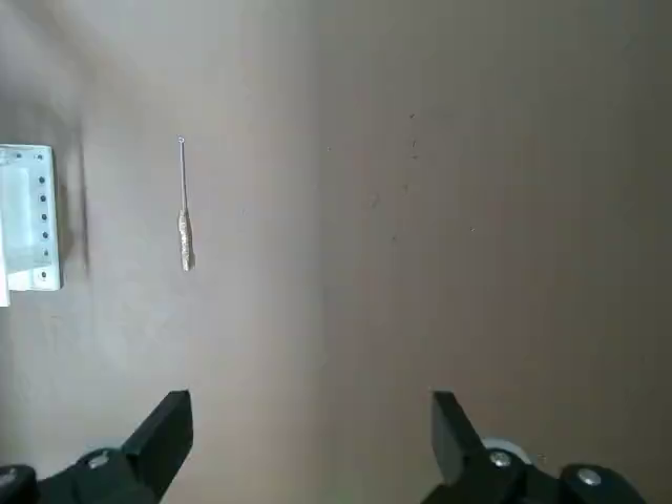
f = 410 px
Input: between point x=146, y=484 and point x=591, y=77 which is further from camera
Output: Point x=591, y=77
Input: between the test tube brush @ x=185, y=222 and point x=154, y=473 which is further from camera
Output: The test tube brush @ x=185, y=222
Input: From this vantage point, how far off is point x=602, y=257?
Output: About 57.5 centimeters
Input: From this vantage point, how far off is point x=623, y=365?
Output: About 59.4 centimeters
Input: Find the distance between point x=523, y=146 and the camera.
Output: About 56.1 centimeters
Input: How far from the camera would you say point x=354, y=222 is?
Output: About 58.9 centimeters
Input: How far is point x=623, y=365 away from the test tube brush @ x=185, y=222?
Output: About 68.1 centimeters
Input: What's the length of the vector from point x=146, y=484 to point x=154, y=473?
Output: About 0.7 centimeters
